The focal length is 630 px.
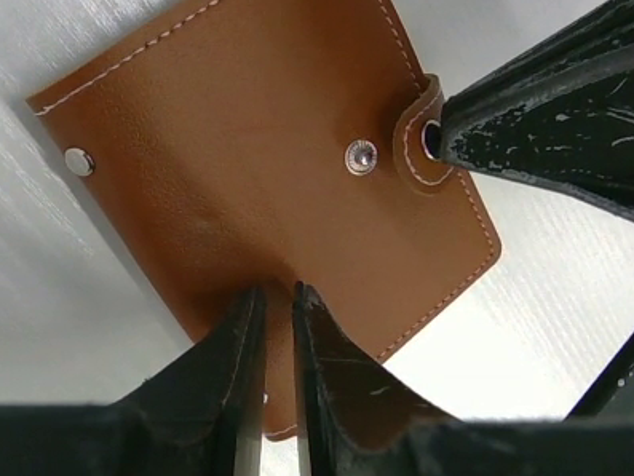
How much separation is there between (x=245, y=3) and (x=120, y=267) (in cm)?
6.6

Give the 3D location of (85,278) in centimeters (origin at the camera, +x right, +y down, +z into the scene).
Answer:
(-5.3, 0.9, 13.9)

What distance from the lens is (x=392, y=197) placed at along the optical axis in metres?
0.159

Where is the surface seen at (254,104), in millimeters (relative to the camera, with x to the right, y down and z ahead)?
(-14, -30, 138)

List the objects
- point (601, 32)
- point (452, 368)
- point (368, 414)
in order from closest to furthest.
1. point (368, 414)
2. point (601, 32)
3. point (452, 368)

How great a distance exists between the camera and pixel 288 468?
0.591 ft

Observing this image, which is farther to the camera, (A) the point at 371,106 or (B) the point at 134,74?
(A) the point at 371,106

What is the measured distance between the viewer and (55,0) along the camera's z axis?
0.123 metres

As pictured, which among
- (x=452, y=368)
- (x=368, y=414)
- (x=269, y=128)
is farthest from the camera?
(x=452, y=368)

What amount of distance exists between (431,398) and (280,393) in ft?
0.212

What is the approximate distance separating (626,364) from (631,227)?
5.7cm

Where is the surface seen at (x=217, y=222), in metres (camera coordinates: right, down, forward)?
(-0.023, -0.004, 0.141)

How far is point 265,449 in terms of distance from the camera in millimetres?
174

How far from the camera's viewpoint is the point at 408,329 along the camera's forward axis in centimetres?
17.3

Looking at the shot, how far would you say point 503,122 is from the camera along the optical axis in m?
0.130

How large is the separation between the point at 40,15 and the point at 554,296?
0.612 feet

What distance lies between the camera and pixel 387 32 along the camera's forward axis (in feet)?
0.486

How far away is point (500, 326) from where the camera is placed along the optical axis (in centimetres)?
21.5

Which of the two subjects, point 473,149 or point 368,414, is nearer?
point 368,414

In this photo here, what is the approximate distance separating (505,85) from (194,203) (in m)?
0.071

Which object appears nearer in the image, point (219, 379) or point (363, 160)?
point (219, 379)

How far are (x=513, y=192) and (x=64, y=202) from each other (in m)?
0.138

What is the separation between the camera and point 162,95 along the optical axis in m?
0.130
